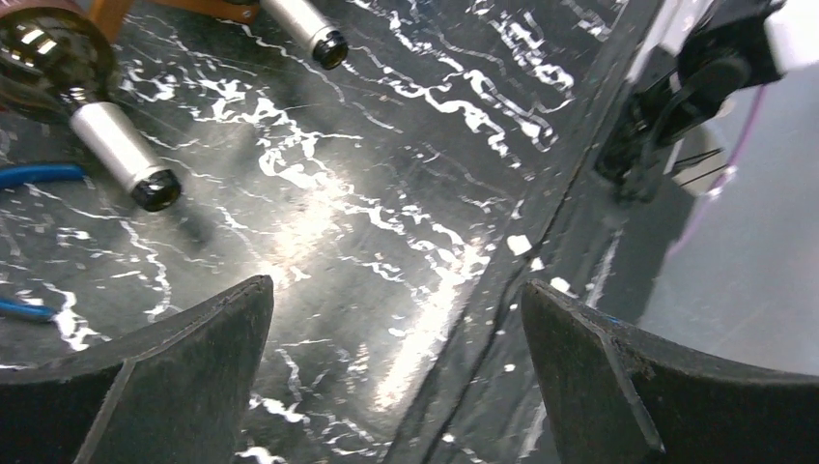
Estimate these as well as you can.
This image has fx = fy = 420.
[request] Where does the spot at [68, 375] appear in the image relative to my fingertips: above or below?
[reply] Below
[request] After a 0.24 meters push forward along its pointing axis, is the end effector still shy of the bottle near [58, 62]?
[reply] No
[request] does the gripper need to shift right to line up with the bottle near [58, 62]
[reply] No
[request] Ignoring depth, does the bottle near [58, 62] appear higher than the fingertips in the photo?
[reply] Yes
